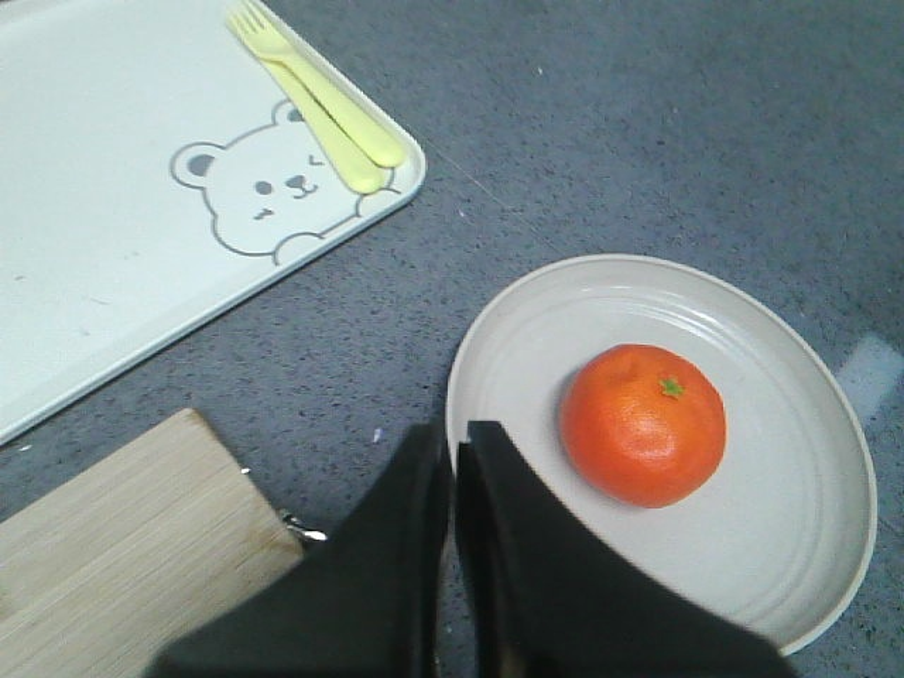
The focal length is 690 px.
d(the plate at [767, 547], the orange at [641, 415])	9.9 cm
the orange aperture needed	6.8 cm
